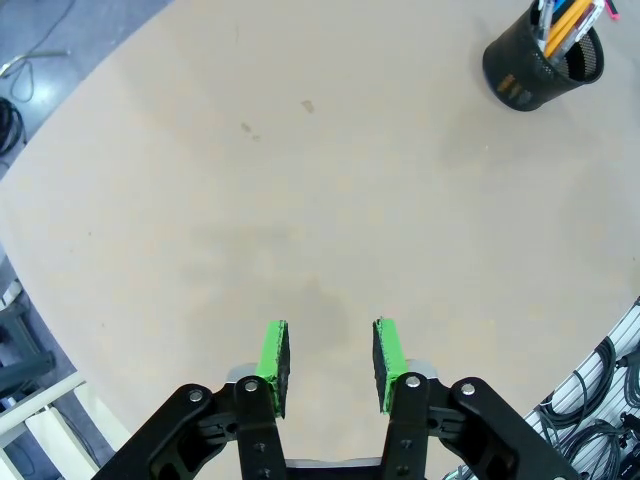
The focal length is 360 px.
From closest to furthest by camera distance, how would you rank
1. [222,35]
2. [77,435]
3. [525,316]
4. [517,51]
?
[517,51]
[222,35]
[525,316]
[77,435]

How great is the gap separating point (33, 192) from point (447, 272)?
1.460ft

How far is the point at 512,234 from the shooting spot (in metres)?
0.316

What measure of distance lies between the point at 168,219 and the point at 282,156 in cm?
12.0

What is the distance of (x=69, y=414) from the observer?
1042mm

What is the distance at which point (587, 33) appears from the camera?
0.685 feet

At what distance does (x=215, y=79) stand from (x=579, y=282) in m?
0.426

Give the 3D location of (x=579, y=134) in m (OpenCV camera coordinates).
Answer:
(0.279, -0.118, 0.305)

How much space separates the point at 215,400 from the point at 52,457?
1.353 meters

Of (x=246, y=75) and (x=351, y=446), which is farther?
(x=351, y=446)

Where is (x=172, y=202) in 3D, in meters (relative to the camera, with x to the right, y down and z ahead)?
(-0.135, -0.039, 0.314)

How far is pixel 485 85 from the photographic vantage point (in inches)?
11.94

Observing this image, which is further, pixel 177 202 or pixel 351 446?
pixel 351 446

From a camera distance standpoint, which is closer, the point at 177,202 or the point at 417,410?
the point at 417,410

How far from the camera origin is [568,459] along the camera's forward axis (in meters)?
0.474

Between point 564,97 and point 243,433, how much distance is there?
41.2 cm

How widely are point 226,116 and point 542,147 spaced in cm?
30.9

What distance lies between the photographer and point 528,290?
322 millimetres

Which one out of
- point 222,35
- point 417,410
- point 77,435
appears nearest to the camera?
point 417,410

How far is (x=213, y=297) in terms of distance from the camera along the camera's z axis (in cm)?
32.2

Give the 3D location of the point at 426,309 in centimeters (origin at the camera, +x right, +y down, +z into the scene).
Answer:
(9.9, 6.0, 32.3)

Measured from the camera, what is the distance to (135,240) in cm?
31.8

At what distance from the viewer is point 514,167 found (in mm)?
310
